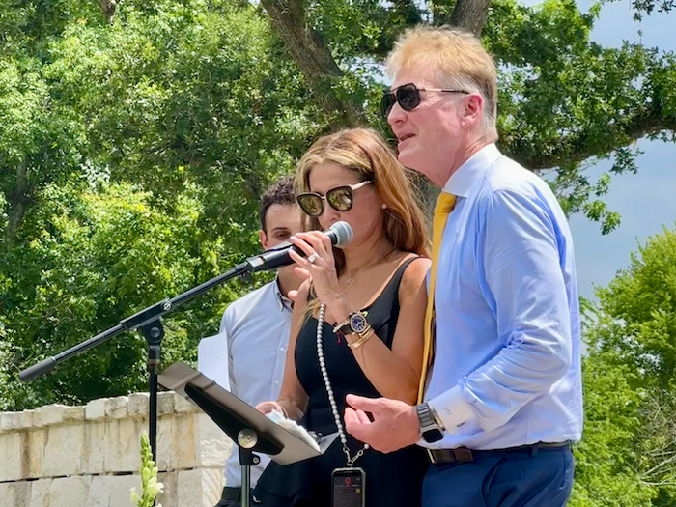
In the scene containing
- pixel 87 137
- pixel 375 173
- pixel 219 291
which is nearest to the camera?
pixel 375 173

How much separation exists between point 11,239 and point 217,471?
12376 mm

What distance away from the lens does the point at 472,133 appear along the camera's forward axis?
231cm

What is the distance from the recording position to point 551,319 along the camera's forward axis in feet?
6.66

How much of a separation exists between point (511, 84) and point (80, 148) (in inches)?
312

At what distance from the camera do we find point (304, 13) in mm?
11328

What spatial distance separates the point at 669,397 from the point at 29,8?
21.5m

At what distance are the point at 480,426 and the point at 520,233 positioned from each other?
1.26ft

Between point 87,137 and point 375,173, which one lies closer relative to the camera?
point 375,173

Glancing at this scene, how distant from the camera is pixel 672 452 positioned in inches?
1206

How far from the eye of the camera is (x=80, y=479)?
695cm

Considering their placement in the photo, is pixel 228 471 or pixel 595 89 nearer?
pixel 228 471

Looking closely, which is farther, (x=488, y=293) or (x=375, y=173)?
(x=375, y=173)

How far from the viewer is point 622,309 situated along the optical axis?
3231 centimetres

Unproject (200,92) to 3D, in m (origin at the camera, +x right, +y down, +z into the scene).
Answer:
(-1.61, -1.88, 12.35)

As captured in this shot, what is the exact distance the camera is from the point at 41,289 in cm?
1589

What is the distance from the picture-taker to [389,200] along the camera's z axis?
8.90 ft

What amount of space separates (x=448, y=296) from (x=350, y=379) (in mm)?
491

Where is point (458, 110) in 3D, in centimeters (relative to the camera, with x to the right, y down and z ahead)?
(26, -31, 229)

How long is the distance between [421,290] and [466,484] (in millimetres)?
594

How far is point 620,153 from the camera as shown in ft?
42.3

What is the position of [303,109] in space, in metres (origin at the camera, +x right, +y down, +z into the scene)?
(-0.40, -1.69, 12.41)

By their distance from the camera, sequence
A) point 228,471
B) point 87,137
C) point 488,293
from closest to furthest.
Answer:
point 488,293 < point 228,471 < point 87,137
